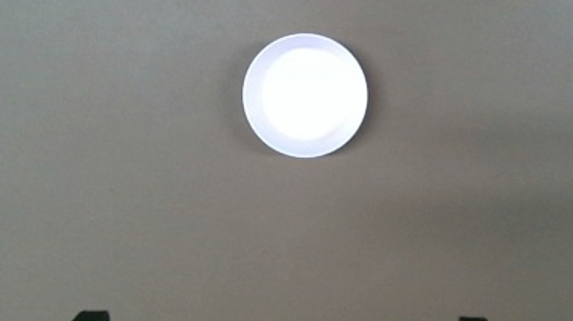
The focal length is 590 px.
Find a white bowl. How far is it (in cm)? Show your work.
Location: (305, 94)
Endpoints: (243, 96), (369, 96)
Size in pixels = 369 - 243 = 126 px
True size ≈ 12.5 cm
Depth = focal length · true size / size in pixels = 590 · 12.5 / 126 = 58.5 cm
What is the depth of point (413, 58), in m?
0.599
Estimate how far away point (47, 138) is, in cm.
61.4
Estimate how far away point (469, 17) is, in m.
0.594
